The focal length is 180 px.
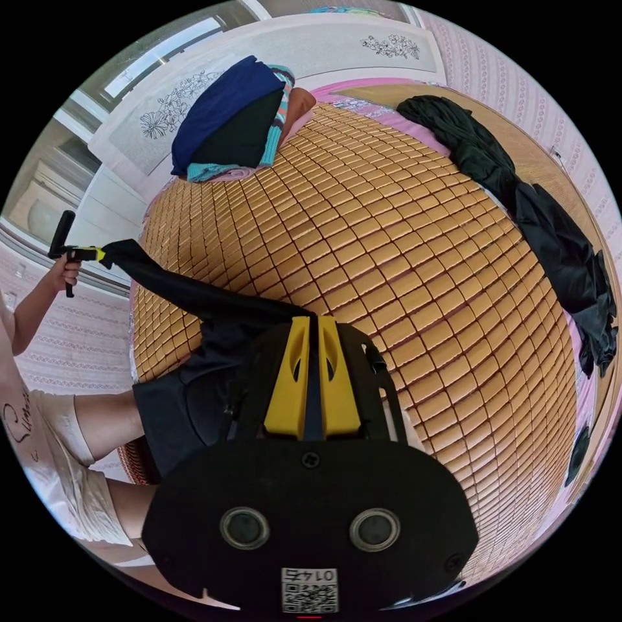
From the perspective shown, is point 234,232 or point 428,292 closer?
point 428,292

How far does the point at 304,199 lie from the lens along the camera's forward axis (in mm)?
289

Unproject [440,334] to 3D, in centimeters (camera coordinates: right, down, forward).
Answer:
(16.4, 2.0, 19.1)

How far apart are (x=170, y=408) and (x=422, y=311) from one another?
18.77 inches

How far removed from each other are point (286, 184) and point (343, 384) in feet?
1.265

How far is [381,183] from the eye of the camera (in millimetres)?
251

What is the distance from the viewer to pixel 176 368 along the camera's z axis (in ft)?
0.946

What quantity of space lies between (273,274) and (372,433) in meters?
0.253

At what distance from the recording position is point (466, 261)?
0.193 metres

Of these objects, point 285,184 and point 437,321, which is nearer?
point 437,321

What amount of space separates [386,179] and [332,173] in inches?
4.05

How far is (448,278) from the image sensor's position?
19.8 centimetres

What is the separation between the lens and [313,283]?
24.9cm

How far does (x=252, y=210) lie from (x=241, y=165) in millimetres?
121

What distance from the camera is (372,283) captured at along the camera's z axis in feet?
0.744

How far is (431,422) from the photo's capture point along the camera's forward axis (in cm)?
17.2

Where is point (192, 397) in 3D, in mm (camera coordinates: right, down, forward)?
(-205, 140, 266)

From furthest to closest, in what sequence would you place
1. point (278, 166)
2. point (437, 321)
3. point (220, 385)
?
1. point (278, 166)
2. point (220, 385)
3. point (437, 321)

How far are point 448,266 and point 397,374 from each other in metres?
0.162

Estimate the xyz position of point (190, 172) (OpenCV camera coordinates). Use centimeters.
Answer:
(-30.0, -37.4, 31.7)

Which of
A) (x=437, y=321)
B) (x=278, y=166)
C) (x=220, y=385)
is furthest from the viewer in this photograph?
(x=278, y=166)

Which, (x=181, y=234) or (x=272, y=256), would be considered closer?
(x=272, y=256)

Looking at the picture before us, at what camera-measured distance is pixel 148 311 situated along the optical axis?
36.6 centimetres
